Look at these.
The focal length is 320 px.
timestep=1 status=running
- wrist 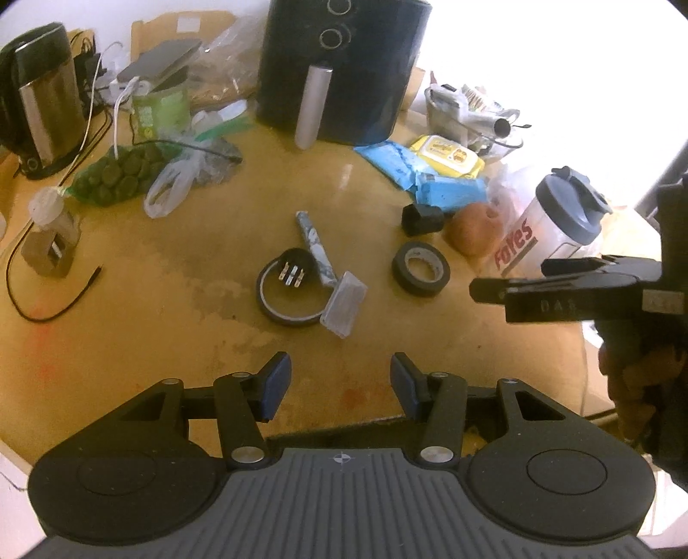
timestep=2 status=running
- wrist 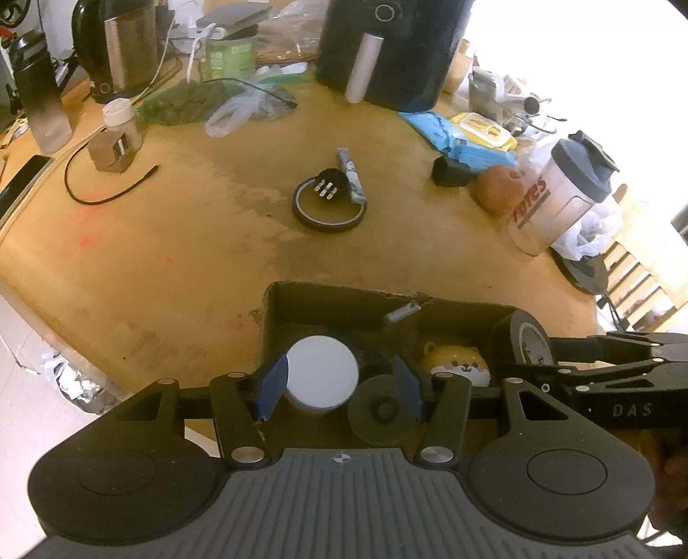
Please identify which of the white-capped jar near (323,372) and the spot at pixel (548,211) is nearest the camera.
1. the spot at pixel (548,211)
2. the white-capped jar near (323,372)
2
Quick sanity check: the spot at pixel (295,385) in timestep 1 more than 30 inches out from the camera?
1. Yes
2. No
2
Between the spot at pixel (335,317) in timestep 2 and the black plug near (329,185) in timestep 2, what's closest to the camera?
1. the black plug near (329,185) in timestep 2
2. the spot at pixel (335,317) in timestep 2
2
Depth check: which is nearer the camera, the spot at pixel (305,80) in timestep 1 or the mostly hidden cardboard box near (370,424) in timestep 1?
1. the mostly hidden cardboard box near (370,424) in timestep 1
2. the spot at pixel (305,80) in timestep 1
1
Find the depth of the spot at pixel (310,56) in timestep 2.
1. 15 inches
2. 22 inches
2
